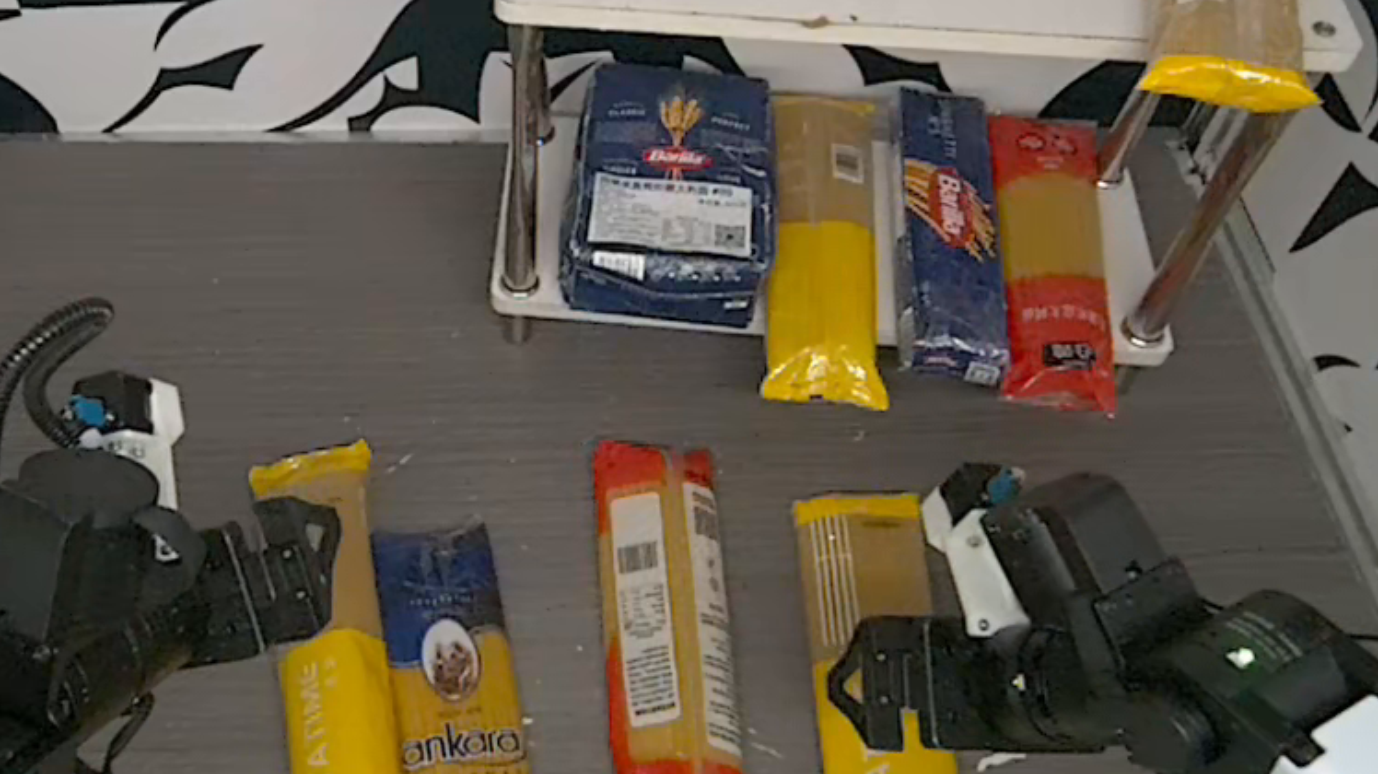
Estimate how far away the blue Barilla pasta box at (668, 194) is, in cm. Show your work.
Physical size ≈ 14.6 cm
Edge pixels: (567, 188), (769, 199)
Size in pixels = √((769 - 567)² + (199 - 188)²) = 202 px
Focal length ≈ 1400 px
Depth = focal length × physical size / size in pixels = 1400 × 14.6 / 202 = 101.2 cm
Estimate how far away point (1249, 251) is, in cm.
122.2
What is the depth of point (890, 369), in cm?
99.1
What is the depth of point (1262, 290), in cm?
120.0
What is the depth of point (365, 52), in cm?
121.1
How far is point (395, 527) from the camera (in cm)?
98.5
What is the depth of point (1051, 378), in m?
0.951
